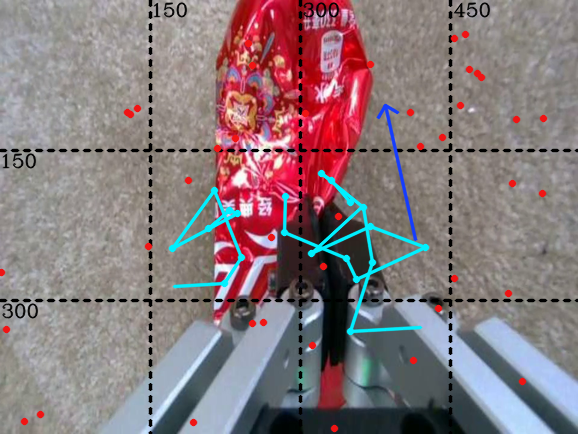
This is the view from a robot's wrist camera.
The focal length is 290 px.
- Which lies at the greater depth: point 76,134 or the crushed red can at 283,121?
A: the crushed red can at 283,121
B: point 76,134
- B
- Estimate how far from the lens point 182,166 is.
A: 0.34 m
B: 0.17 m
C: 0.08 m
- B
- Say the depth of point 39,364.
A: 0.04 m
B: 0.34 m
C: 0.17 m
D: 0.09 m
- C
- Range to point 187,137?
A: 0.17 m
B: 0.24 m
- A
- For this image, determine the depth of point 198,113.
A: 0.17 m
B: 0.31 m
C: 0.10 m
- A
